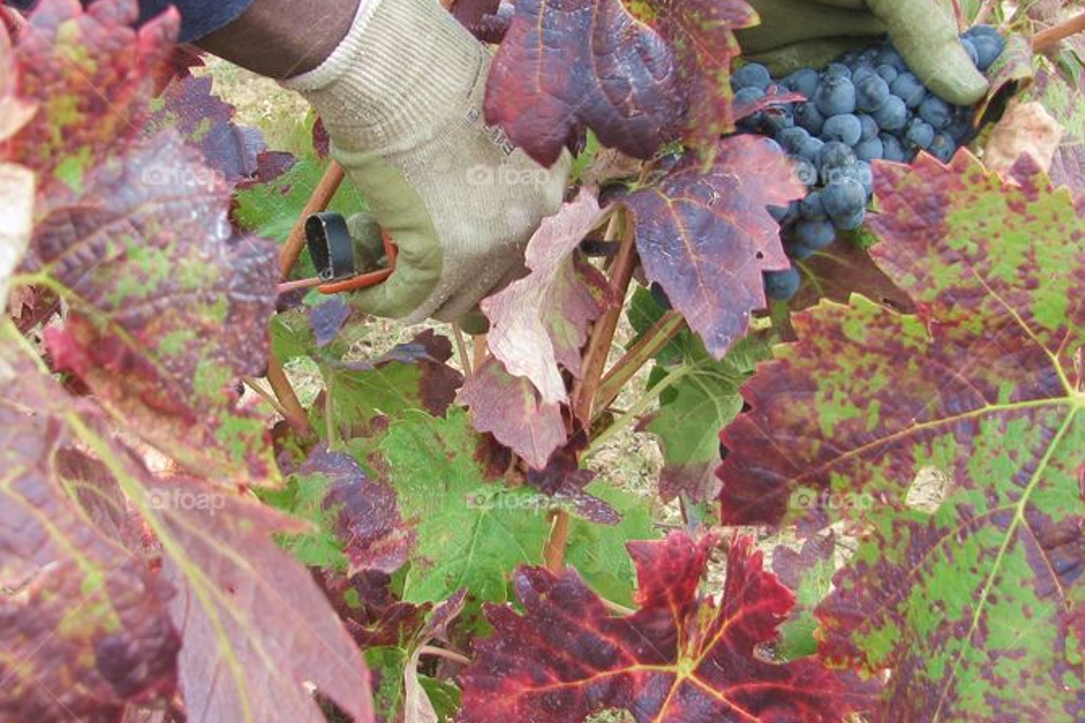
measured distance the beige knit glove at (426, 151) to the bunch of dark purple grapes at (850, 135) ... 19.5 cm
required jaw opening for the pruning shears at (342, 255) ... 4.7 cm
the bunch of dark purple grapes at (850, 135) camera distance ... 82.0 cm
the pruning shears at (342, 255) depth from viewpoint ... 88.0 cm
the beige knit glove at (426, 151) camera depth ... 87.5 cm
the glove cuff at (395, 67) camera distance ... 86.1 cm
